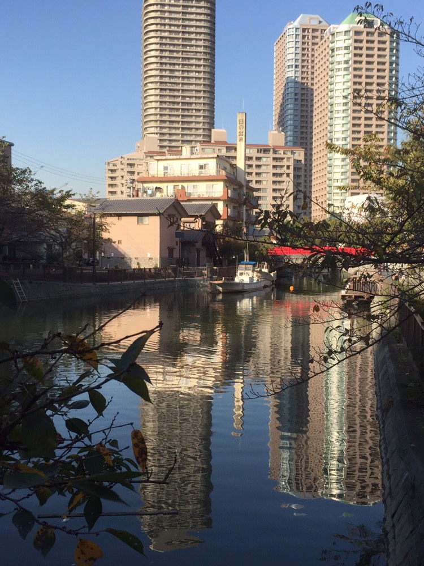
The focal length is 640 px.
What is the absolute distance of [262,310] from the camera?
111 ft

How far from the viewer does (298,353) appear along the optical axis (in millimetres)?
18812

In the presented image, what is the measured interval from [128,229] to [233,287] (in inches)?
517

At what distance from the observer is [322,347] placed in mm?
19922

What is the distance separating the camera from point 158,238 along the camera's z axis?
54.4 m

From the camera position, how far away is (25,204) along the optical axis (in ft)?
114

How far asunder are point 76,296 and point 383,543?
107 ft

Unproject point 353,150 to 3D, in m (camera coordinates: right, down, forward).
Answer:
(2.15, -2.01, 9.72)

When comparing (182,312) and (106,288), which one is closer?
(182,312)

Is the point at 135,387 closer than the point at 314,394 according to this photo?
Yes

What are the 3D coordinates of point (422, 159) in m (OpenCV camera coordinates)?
(2.90, -1.69, 8.80)

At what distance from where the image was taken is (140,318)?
28484 mm

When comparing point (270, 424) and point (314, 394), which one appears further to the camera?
point (314, 394)

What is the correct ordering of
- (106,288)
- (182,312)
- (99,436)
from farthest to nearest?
(106,288) → (182,312) → (99,436)

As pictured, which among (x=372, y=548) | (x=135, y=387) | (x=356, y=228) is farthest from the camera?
(x=356, y=228)

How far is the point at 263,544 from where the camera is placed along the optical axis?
6.59 m

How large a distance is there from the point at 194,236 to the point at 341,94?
5368 centimetres

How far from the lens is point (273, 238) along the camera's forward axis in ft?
19.9

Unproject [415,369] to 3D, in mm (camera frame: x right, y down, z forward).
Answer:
(3631, 1540, 11414)

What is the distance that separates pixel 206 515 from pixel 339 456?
2.80 m

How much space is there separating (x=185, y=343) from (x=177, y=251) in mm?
39650

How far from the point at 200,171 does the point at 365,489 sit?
69.1 m

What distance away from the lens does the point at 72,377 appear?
48.0ft
